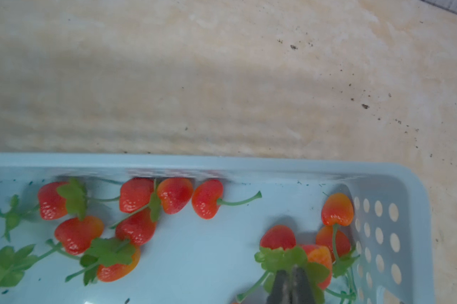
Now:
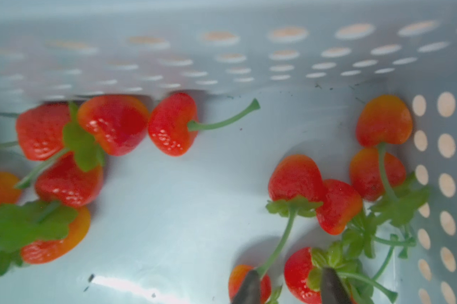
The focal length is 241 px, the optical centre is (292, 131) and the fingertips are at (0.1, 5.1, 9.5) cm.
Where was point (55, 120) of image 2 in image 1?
[142, 189]
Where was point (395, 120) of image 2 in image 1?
[343, 210]
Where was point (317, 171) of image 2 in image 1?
[293, 237]
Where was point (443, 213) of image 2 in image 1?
[367, 273]
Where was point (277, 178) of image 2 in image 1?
[266, 240]
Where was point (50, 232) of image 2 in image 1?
[122, 259]
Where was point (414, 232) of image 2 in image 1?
[356, 289]
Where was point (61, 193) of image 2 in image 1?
[133, 235]
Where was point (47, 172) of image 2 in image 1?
[128, 220]
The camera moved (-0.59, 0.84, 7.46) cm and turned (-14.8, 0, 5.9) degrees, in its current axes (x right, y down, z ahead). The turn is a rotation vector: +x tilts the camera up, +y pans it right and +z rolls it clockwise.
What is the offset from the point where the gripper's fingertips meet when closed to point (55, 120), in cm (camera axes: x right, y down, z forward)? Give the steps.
Match in image 1: (142, 189)
Lens distortion: small
Corrected for the turn = (142, 189) rotated by (14.8, 0, -5.9) degrees = (151, 140)
Parallax in x = 151 - 55 = 96 px
Pixels from centre = 151 - 292 = -141 px
Depth = (focal length · move right - pixels from centre · move ahead) / parallax = (241 · (-0.59) - (-141) · 7.46) / 96 = (-142.19 - (-1051.86)) / 96 = 909.67 / 96 = 9.5 cm
Right of the camera = (x - centre x) · depth / focal length = (55 - 292) · 9.5 / 241 = -9.3 cm
Down from the camera = (y - centre y) · depth / focal length = (120 - 131) · 9.5 / 241 = -0.4 cm
Offset = (right, down, depth) - fingertips = (-9.3, -0.4, 9.5) - (0.1, 5.1, 9.5) = (-9.4, -5.5, 0.0) cm
Is that point where the fingertips would close? no
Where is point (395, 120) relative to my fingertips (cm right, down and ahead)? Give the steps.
Match in image 1: (343, 210)
Lens distortion: small
Corrected for the turn = (343, 210) rotated by (14.8, 0, -5.9) degrees = (345, 140)
Parallax in x = 345 - 395 = -50 px
Pixels from centre = 345 - 292 = 53 px
Depth = (focal length · move right - pixels from centre · move ahead) / parallax = (241 · (-0.59) - 53 · 7.46) / (-50) = (-142.19 - 395.38) / (-50) = -537.57 / (-50) = 10.8 cm
Right of the camera = (x - centre x) · depth / focal length = (395 - 292) · 10.8 / 241 = 4.6 cm
Down from the camera = (y - centre y) · depth / focal length = (120 - 131) · 10.8 / 241 = -0.5 cm
Offset = (right, down, depth) - fingertips = (4.6, -0.5, 10.8) - (0.1, 5.1, 9.5) = (4.5, -5.6, 1.3) cm
Is that point where the fingertips would close? no
